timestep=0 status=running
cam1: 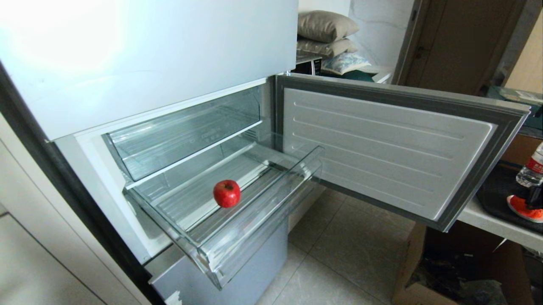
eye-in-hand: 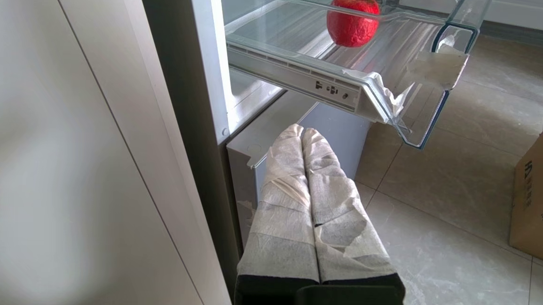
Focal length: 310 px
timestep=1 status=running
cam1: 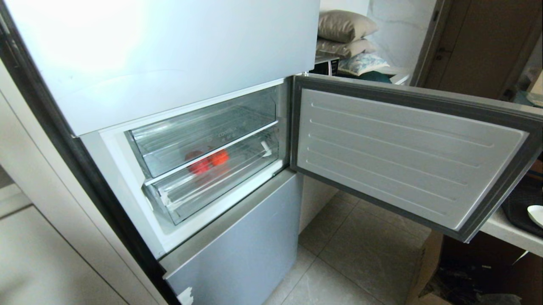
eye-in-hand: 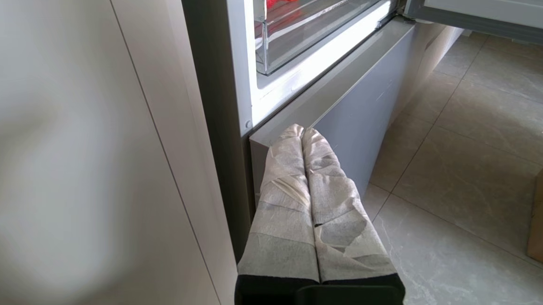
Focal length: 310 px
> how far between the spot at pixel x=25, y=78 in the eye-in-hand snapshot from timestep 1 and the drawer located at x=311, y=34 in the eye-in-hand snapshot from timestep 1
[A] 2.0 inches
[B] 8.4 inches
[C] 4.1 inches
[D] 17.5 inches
[D] 17.5 inches
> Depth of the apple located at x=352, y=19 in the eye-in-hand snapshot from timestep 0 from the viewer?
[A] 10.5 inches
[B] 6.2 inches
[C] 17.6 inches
[C] 17.6 inches
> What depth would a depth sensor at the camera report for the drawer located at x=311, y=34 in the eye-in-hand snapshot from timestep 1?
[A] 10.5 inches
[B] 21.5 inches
[B] 21.5 inches
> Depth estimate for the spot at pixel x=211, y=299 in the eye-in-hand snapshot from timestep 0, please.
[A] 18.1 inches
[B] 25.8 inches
[B] 25.8 inches
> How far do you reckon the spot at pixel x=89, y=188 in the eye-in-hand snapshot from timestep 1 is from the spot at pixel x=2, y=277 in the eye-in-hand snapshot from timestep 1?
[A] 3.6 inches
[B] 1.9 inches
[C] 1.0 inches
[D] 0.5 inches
[A] 3.6 inches
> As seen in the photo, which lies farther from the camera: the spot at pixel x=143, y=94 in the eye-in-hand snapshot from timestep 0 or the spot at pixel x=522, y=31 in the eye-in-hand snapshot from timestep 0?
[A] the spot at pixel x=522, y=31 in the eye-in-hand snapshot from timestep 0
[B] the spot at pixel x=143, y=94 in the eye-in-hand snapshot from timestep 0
[A] the spot at pixel x=522, y=31 in the eye-in-hand snapshot from timestep 0
